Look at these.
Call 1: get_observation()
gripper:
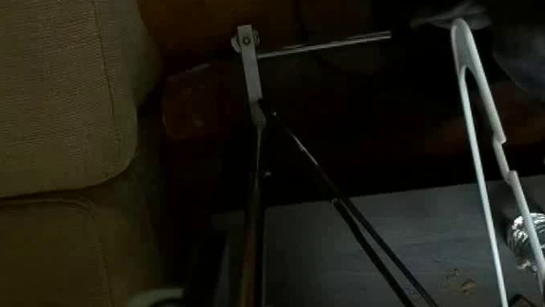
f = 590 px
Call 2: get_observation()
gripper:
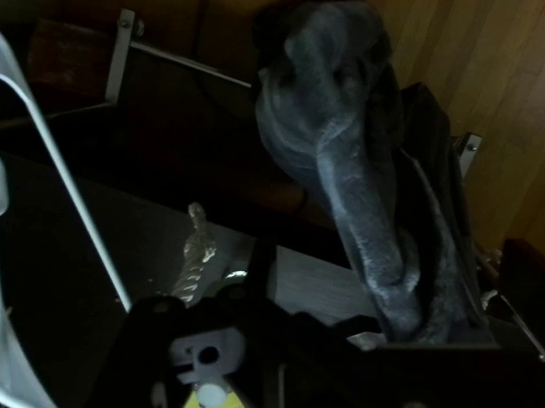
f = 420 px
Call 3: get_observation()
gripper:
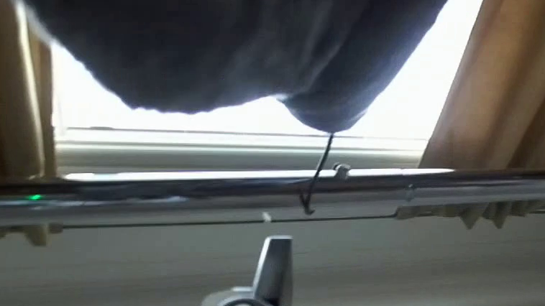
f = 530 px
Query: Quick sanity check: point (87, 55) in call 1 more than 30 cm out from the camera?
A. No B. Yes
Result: B
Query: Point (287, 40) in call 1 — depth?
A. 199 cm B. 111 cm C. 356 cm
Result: B
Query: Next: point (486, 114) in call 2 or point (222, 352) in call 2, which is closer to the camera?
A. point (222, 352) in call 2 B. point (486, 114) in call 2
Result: A
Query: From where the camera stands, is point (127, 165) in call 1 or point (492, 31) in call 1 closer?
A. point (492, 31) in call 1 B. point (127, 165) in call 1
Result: A
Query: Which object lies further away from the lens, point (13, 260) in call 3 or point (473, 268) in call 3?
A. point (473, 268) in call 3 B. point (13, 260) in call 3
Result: A
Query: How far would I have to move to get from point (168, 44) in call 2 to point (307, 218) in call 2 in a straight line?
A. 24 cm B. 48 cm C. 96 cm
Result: B
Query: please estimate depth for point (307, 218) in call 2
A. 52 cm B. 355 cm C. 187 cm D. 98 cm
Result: D
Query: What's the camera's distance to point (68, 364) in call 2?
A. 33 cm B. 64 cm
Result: B
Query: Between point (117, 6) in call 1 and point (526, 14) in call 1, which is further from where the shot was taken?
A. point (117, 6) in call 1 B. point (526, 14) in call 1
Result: A
